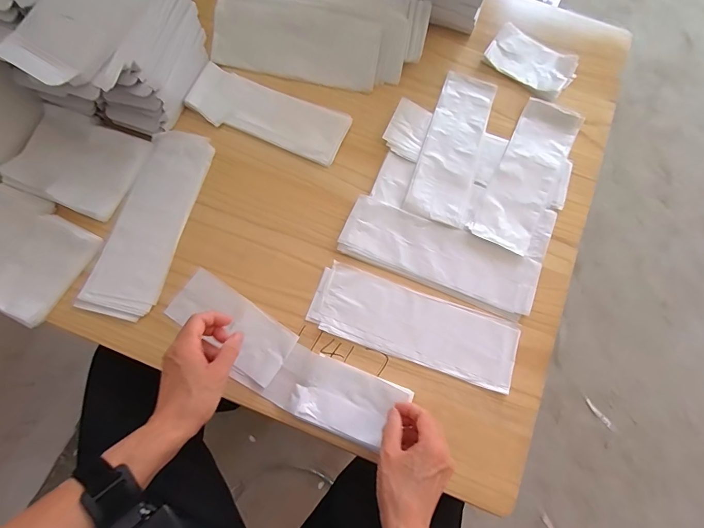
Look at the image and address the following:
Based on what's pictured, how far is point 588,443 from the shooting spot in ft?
2.912

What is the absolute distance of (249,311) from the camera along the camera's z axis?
1.628 ft

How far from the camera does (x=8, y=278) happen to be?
0.467 metres

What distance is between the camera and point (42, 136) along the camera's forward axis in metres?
0.523

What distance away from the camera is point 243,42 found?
579 millimetres

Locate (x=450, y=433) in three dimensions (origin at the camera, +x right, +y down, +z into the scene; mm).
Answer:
(116, 200, 458)

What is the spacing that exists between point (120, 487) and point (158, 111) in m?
0.422

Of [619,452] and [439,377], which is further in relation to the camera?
[619,452]

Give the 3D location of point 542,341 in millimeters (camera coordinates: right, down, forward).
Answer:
(240, 98, 489)

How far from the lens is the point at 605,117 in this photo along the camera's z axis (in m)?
0.571

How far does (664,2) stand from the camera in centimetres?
116.2

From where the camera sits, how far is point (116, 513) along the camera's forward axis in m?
0.309

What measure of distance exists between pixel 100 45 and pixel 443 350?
0.508 metres

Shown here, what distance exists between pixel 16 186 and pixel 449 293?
571 millimetres

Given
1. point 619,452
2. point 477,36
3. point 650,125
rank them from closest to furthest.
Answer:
point 477,36
point 619,452
point 650,125

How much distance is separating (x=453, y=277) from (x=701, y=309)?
2.921 ft

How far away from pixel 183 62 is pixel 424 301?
45.1cm

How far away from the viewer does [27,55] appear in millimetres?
374

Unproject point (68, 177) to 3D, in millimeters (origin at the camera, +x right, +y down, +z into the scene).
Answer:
(-373, -114, 510)

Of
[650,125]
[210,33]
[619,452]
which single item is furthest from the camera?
[650,125]

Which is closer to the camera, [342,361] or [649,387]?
[342,361]

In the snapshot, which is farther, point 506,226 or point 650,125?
point 650,125

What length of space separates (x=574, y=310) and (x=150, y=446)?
3.210ft
